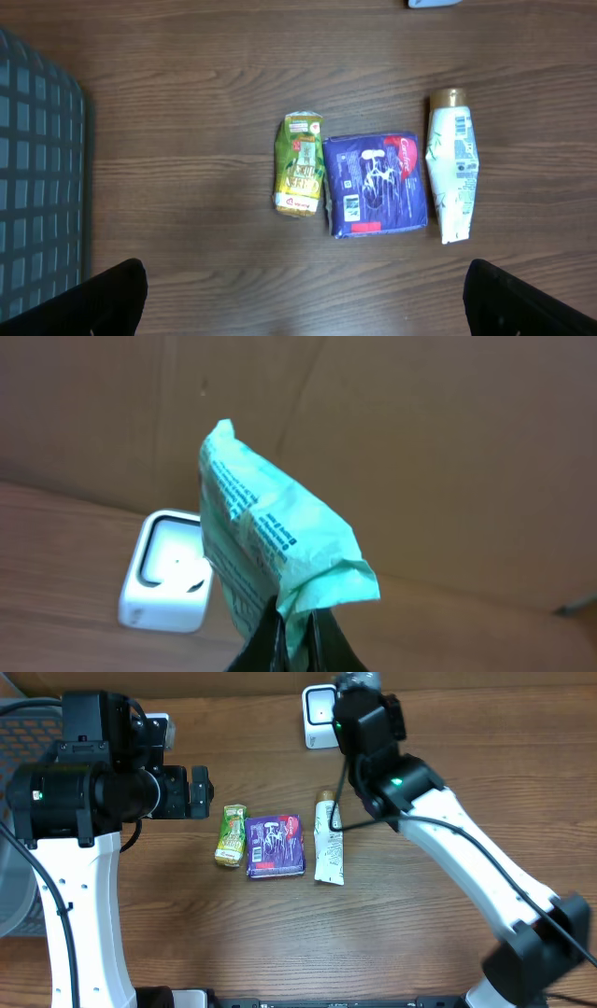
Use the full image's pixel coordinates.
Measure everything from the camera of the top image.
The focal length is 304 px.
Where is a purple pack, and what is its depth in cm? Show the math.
Position in the image: (378, 183)
Endpoints: (370, 133), (378, 234)
Size in pixels = √((378 - 370)² + (234 - 133)²) = 101 px
True size ≈ 12.7 cm
Depth = focal length × true size / size in pixels = 304 × 12.7 / 101 = 38.2 cm
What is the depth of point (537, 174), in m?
0.452
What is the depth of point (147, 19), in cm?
43.5
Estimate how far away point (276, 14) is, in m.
0.444
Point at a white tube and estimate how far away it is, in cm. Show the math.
Position in the image: (451, 168)
Endpoints: (440, 91), (467, 238)
Size in pixels = √((467 - 440)² + (238 - 91)²) = 149 px
True size ≈ 20.8 cm
Depth = focal length × true size / size in pixels = 304 × 20.8 / 149 = 42.4 cm
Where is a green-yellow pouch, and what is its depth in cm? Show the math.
Position in the image: (298, 163)
Endpoints: (298, 216), (300, 112)
Size in pixels = √((300 - 298)² + (216 - 112)²) = 104 px
True size ≈ 13.4 cm
Depth = focal length × true size / size in pixels = 304 × 13.4 / 104 = 39.2 cm
